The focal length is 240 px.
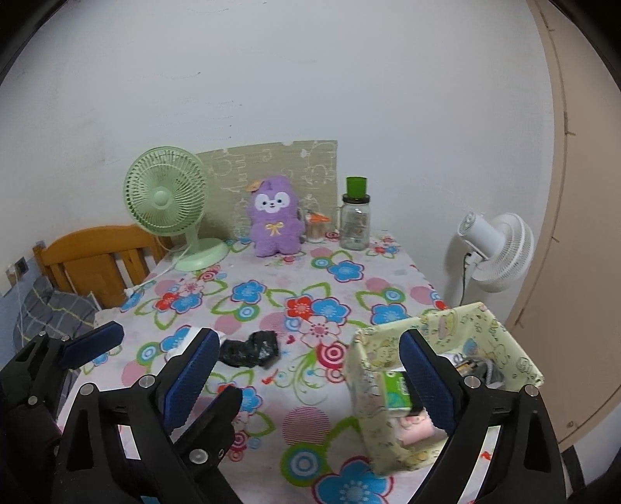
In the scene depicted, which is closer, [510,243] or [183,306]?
[183,306]

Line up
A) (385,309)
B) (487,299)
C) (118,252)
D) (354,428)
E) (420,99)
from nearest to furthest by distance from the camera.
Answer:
(354,428), (385,309), (420,99), (118,252), (487,299)

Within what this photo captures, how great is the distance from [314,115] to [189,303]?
1.884ft

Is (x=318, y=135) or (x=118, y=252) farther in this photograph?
(x=118, y=252)

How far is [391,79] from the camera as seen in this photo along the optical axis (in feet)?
1.676

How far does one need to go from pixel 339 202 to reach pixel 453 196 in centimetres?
41.5

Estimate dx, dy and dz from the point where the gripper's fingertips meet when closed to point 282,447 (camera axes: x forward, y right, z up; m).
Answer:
(0.085, -0.031, -0.173)

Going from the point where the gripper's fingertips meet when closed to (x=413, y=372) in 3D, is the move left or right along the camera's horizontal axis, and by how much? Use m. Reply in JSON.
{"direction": "right", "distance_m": 0.045}

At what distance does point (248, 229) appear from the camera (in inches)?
28.70

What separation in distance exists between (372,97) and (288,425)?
76.8 centimetres

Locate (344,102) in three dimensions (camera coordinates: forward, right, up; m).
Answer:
(0.553, 0.099, 0.458)

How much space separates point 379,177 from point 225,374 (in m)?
0.651

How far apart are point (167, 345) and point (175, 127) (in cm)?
60.0

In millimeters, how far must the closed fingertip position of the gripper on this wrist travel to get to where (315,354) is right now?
232

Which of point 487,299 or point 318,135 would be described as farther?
point 487,299

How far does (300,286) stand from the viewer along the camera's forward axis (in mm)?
495

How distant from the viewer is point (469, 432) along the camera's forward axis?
43 mm

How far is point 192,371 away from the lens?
0.254 ft

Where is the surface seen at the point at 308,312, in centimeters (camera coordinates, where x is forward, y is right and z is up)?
(42.4, -0.1, -8.4)

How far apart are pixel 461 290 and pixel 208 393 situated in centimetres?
105.1

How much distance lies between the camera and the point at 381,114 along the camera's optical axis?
0.571 metres

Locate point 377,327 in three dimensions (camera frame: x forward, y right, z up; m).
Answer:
(0.248, 0.075, -0.068)

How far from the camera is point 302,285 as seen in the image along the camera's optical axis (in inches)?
19.46

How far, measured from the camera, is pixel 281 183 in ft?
2.072

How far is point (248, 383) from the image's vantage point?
29.6cm

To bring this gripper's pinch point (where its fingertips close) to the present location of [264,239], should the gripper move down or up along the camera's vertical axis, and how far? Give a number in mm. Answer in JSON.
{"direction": "up", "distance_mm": 102}

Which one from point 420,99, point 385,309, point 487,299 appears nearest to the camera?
point 385,309
